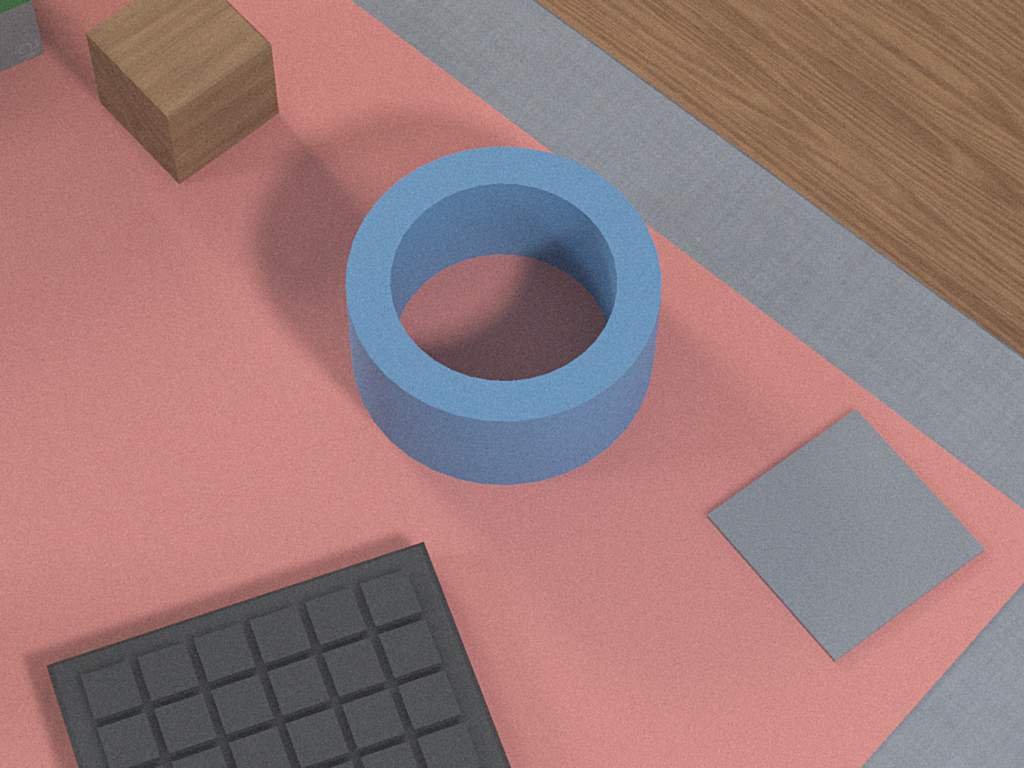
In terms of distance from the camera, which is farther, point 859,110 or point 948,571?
point 859,110

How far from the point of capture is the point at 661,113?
1.050 meters

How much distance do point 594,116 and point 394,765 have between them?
0.873ft

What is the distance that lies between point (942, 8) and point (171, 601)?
49.54 inches

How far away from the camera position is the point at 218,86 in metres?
1.002

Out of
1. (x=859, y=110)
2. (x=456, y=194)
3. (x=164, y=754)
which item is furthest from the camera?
(x=859, y=110)

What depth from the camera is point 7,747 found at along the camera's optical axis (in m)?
0.933

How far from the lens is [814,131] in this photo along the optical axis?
204.0cm

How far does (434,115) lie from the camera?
1048 mm

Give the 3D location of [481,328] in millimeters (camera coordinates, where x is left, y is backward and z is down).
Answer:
(11, -1007, -19)

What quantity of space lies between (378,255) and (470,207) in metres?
0.043

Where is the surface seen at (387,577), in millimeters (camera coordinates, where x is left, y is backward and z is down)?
(41, -944, 64)

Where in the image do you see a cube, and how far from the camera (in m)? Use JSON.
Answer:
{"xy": [184, 78], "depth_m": 0.999}

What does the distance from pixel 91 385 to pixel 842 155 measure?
1.115 metres

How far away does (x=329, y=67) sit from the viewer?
1057mm

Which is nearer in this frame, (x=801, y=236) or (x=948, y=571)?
(x=948, y=571)

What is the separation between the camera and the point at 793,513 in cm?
97.2

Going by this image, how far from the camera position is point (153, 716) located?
924 mm
